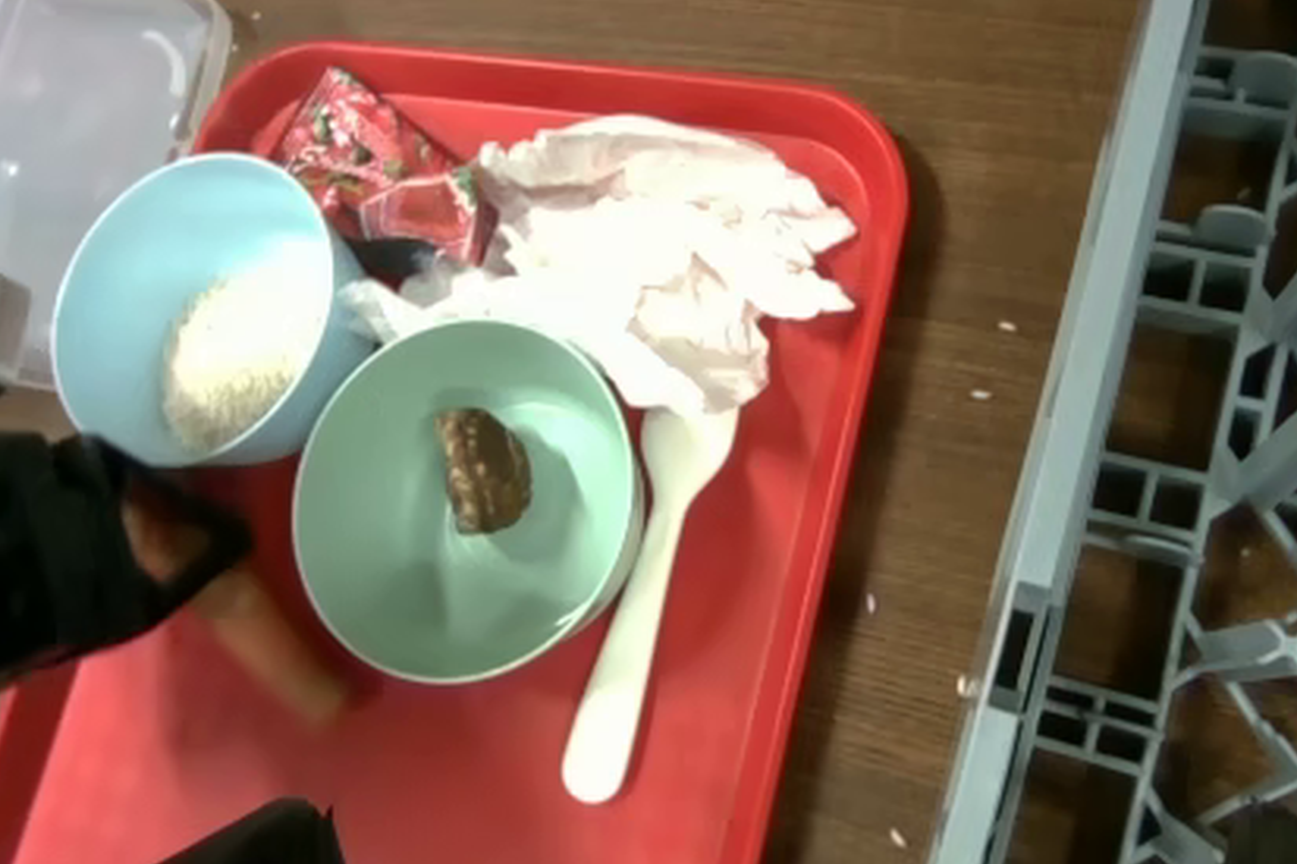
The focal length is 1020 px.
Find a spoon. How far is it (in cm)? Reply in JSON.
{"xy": [683, 444], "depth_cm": 34.6}
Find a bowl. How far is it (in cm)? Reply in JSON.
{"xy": [447, 604], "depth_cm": 35.7}
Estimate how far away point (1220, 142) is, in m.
0.340
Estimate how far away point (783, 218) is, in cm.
35.3
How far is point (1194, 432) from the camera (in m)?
0.325
